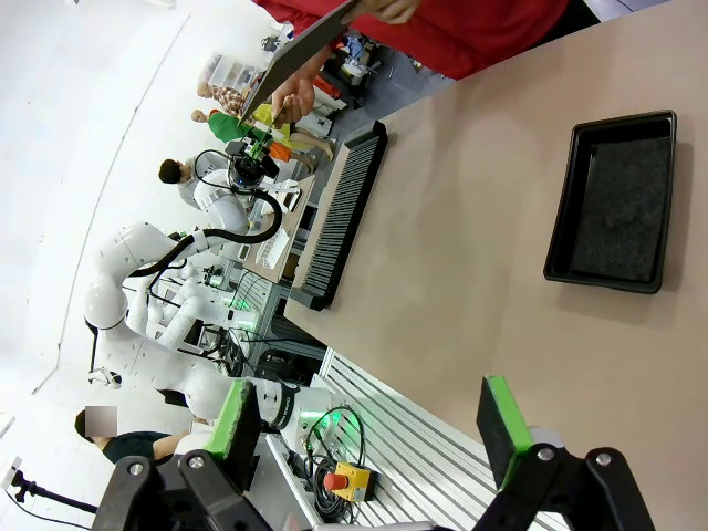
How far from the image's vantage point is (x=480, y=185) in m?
0.585

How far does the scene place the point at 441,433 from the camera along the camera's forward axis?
0.694 m

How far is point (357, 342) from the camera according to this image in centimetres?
76.0

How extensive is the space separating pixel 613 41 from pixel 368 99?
408.5cm

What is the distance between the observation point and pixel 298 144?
456.1 centimetres

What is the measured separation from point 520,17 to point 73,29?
5.620m

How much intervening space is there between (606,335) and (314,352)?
2008mm

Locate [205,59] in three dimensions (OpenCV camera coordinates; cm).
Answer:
(-194.5, -278.5, 437.0)

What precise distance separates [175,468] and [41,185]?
540.5 centimetres

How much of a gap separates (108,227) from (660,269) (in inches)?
204.88

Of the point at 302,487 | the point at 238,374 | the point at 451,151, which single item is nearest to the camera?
the point at 451,151

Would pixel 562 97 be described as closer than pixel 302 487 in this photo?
Yes

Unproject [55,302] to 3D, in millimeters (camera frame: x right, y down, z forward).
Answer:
(-3816, 359, 4042)

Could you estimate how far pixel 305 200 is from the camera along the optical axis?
2.057m

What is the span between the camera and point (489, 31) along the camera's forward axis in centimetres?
63.7

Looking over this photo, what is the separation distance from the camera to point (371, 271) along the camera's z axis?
80.3 centimetres

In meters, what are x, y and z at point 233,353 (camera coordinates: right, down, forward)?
(-0.716, 0.466, 2.238)

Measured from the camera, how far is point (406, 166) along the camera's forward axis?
0.811 meters

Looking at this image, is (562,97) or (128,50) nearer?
(562,97)

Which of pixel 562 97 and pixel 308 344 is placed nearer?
pixel 562 97

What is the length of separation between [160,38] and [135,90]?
78.0cm

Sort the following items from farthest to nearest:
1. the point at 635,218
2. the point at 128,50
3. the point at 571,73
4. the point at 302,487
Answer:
the point at 128,50
the point at 302,487
the point at 571,73
the point at 635,218

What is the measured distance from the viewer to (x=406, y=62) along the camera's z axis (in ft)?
11.608
